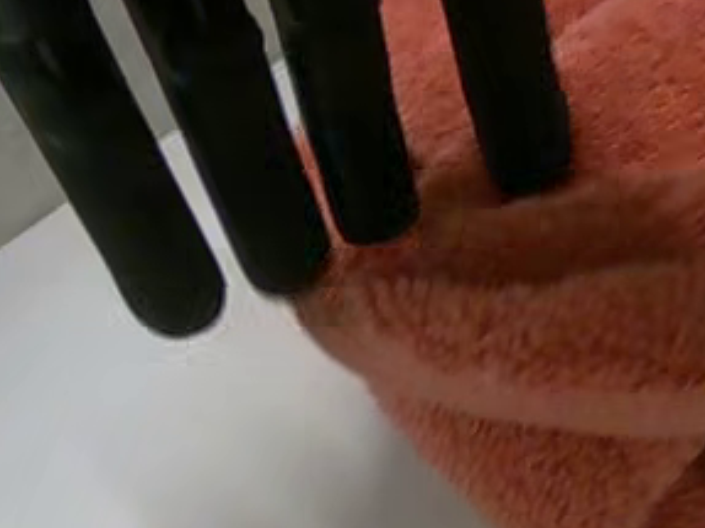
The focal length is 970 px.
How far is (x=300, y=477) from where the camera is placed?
0.752 feet

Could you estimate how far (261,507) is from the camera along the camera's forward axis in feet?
0.75

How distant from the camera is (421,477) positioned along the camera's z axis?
20.7 centimetres

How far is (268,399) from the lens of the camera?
0.884 feet

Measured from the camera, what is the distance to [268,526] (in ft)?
0.72

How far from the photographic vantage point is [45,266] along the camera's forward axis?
1.722 ft

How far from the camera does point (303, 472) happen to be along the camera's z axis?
0.756 feet

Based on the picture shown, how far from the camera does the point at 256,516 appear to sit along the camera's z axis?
224 mm
